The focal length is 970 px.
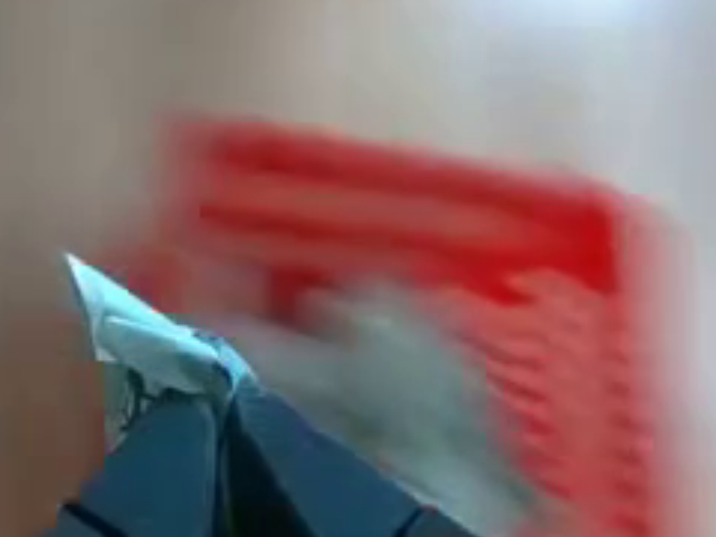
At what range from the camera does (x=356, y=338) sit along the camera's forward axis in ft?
0.651

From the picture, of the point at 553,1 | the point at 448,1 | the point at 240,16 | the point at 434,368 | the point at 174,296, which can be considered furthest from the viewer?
the point at 553,1

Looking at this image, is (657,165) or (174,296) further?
(657,165)

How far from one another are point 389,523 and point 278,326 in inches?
4.66

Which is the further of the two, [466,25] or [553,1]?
[553,1]

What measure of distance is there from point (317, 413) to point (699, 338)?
167 millimetres

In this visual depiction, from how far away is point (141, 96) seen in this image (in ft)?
0.706

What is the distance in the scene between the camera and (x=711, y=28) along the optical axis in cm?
35.1

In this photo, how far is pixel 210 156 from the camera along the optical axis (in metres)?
0.179

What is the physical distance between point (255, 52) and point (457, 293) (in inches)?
3.01

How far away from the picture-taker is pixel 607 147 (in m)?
0.308

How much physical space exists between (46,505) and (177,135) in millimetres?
87

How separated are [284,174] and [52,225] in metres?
0.053

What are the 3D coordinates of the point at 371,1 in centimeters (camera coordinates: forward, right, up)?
(26.3, 0.2, 7.0)

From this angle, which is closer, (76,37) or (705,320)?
(76,37)

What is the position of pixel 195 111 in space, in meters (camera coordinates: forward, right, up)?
(0.223, -0.038, 0.036)

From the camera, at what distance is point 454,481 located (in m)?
0.203

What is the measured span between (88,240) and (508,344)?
94 mm

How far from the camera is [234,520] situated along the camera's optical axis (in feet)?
0.307

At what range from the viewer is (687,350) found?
1.028 ft

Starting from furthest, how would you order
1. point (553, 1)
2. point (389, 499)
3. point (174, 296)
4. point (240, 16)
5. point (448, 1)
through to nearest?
point (553, 1) > point (448, 1) > point (240, 16) > point (174, 296) > point (389, 499)

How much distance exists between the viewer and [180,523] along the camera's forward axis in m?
0.072

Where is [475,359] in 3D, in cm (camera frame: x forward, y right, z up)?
(21.6, 2.4, -1.9)
